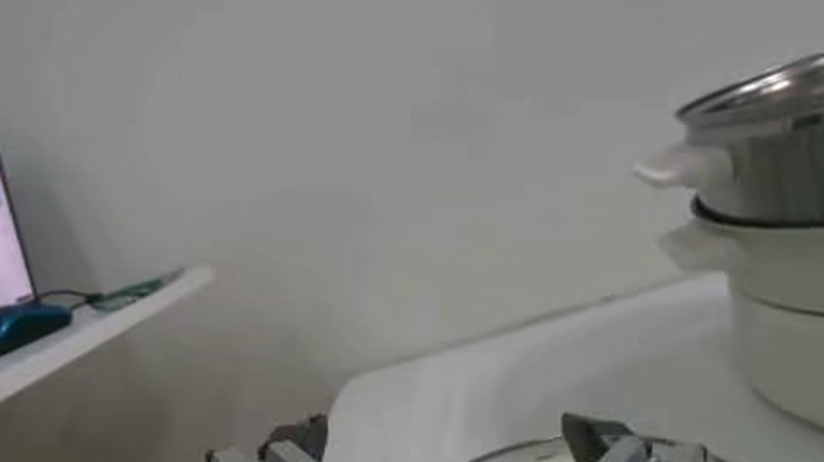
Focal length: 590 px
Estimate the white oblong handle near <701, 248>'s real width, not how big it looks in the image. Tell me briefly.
Best guess: 3.2 cm.
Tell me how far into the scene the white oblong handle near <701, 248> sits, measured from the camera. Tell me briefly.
The depth is 39.5 cm.
